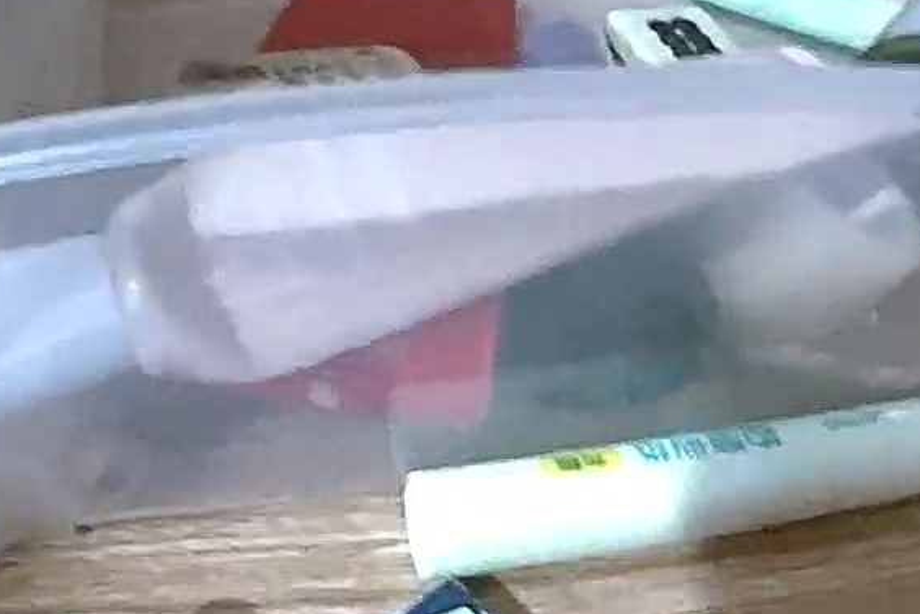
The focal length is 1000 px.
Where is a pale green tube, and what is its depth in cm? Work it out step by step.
Position in the image: (723, 472)
Opposite edges: (714, 432), (729, 534)
Span in pixels = √((729 - 714)² + (534 - 432)²) = 103 px
True span ≈ 1.5 cm
Distance = focal length · true span / span in pixels = 1000 · 1.5 / 103 = 14.6 cm
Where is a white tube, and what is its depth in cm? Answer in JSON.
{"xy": [232, 294], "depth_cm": 10.3}
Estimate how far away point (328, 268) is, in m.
0.102
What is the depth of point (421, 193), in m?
0.095
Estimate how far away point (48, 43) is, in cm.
18.9
